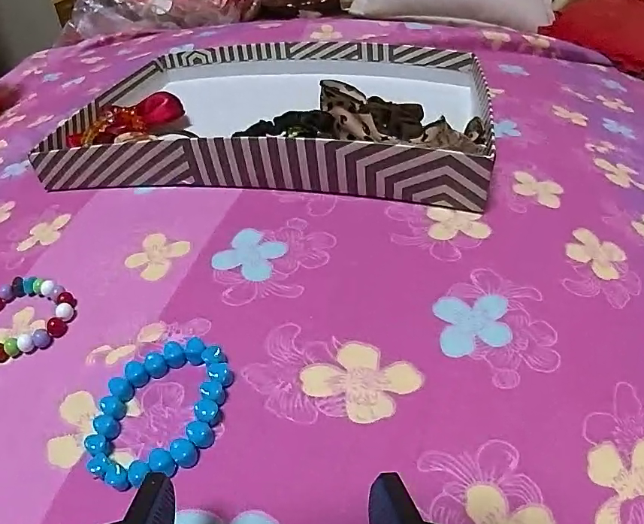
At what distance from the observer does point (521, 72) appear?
1.583 feet

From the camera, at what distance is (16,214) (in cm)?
31.1

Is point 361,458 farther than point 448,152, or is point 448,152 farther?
point 448,152

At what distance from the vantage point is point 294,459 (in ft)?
0.497

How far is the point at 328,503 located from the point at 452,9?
3.056ft

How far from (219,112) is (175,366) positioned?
0.916 feet

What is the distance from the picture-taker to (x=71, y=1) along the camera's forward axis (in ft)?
3.960

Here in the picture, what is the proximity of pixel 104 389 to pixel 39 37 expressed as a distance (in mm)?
1722

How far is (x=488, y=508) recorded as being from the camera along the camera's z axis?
13.3 cm

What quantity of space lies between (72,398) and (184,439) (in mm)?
65

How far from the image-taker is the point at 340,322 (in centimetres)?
20.0

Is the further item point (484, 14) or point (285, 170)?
point (484, 14)

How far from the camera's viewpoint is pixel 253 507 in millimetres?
138

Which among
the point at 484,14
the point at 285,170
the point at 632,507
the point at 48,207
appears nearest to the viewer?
the point at 632,507

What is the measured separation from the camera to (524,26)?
770 millimetres

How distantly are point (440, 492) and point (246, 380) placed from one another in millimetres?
87

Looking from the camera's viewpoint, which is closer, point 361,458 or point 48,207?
point 361,458

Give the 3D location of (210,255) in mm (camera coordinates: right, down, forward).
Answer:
(-59, -4, 242)

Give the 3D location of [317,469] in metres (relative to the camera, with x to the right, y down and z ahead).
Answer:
(-0.001, 0.071, 0.148)

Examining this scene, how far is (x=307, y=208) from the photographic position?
0.268 metres

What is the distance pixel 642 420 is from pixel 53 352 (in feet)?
0.895

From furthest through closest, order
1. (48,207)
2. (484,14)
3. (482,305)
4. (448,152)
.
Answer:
(484,14) → (48,207) → (448,152) → (482,305)

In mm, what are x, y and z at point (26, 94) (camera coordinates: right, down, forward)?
(-459, -305, 614)
